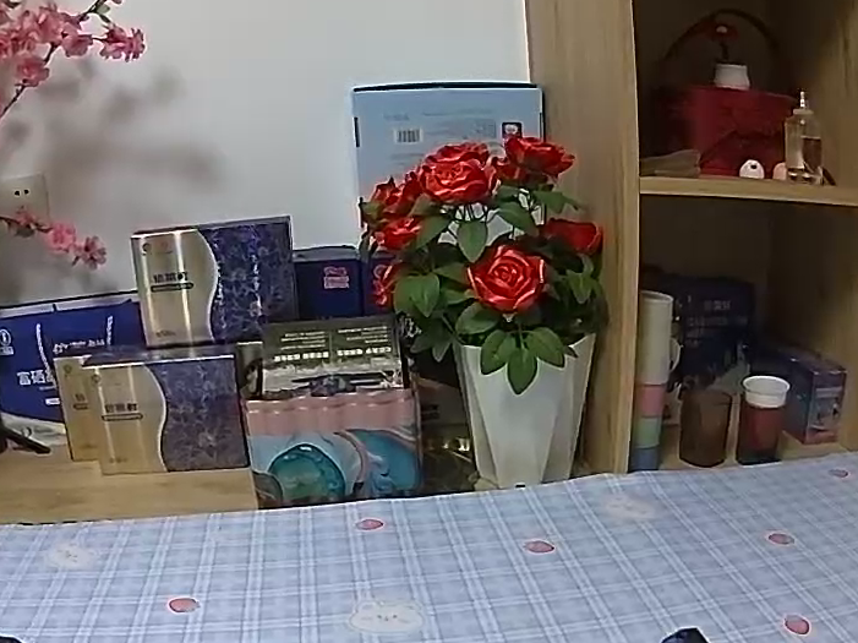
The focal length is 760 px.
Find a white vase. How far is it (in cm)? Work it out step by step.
Location: (526, 434)
Endpoints: (468, 417), (582, 409)
Apparent size = √((582 − 468)² + (417 − 409)²) = 114 px
True size ≈ 14.1 cm
Depth = focal length × true size ÷ apparent size = 760 × 14.1 ÷ 114 = 94.0 cm
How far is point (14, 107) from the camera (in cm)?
106.2
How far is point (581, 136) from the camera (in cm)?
86.2
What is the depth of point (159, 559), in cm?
77.1
